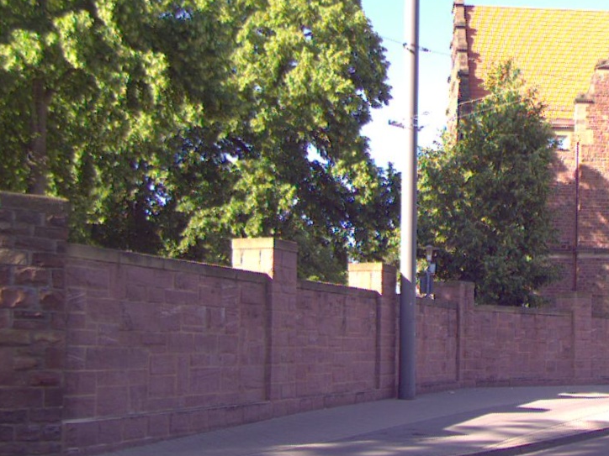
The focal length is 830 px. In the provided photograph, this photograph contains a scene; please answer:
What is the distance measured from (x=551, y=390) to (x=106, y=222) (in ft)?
76.7

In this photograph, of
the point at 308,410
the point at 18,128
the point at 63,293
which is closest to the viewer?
the point at 63,293

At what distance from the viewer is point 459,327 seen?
2088 cm

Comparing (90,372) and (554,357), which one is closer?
(90,372)

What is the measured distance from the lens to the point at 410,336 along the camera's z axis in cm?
1827

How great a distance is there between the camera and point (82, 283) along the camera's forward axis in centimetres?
982

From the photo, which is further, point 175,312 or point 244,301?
point 244,301

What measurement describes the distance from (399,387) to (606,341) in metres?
10.6

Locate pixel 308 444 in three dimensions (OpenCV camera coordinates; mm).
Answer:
(49, 2527, 9902)

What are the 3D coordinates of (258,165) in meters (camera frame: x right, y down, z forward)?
(-1.67, -2.27, 33.00)

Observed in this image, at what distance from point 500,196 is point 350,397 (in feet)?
41.2

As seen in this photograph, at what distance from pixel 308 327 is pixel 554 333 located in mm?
11394

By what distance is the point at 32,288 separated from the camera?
940 centimetres

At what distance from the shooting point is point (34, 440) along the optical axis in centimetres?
919

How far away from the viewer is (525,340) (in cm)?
2227

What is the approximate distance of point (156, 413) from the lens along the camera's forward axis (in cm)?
1063

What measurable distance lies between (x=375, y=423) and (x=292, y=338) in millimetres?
2432

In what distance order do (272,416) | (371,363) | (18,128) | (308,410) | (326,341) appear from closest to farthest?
1. (272,416)
2. (308,410)
3. (326,341)
4. (371,363)
5. (18,128)

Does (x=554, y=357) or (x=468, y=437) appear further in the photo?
(x=554, y=357)

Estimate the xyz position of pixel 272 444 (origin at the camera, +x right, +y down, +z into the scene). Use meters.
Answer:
(-0.39, 2.52, 9.94)

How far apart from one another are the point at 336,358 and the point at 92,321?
6.12m

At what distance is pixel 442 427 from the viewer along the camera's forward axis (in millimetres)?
11729

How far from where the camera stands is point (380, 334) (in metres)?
16.7
